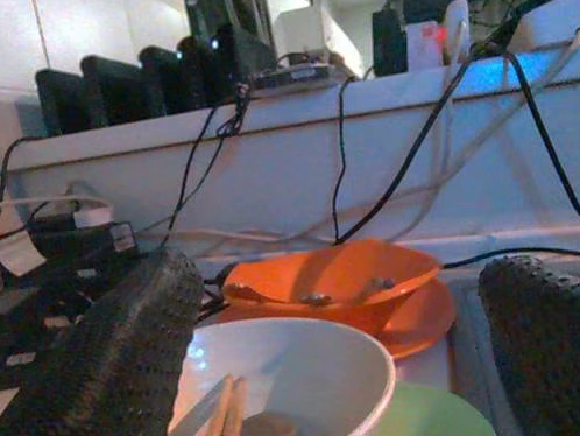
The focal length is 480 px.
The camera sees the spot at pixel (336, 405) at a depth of 8.9 inches.
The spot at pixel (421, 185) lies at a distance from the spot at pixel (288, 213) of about 6.6 inches.
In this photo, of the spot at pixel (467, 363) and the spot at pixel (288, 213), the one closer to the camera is the spot at pixel (467, 363).
